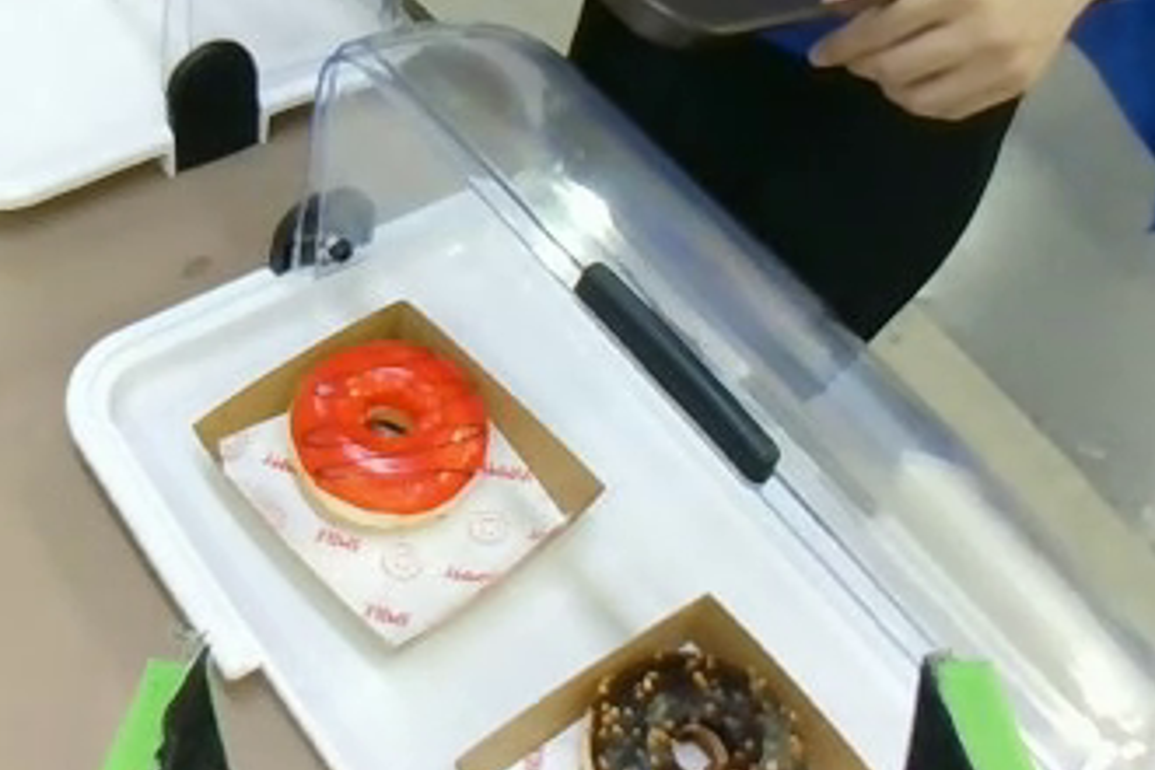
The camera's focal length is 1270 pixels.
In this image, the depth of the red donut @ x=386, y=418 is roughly 0.57 meters.
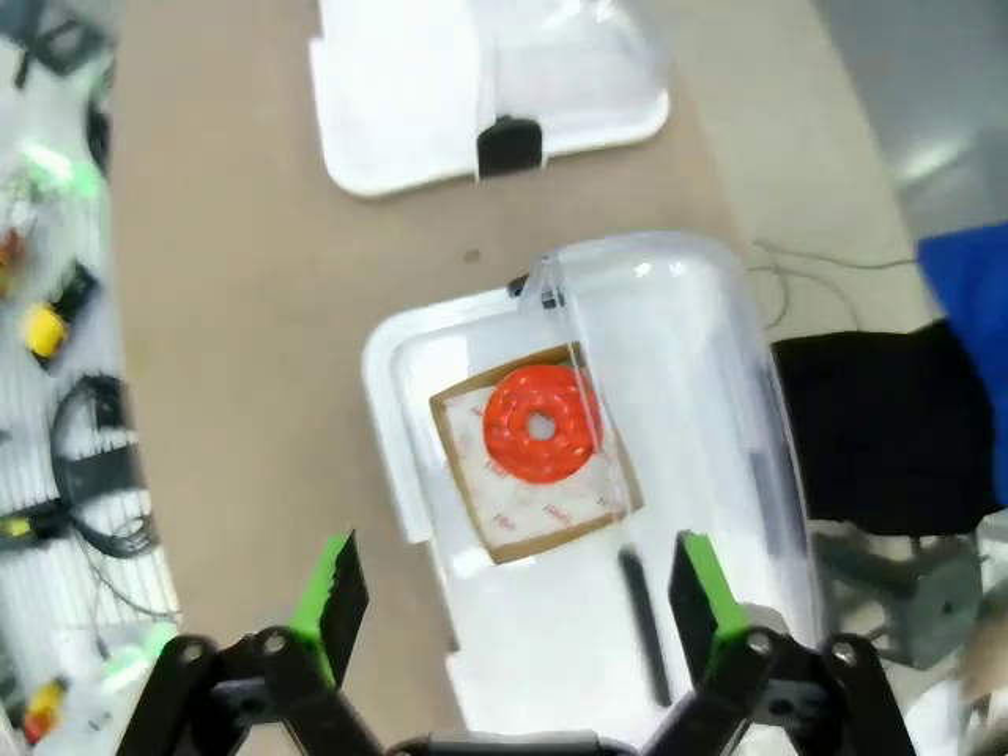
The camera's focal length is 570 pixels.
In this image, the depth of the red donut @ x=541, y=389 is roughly 0.43 meters.
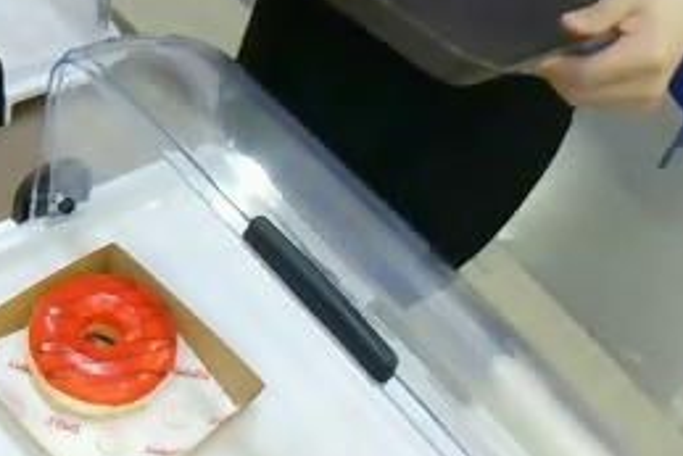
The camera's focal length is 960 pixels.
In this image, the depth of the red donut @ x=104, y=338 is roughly 0.57 meters.
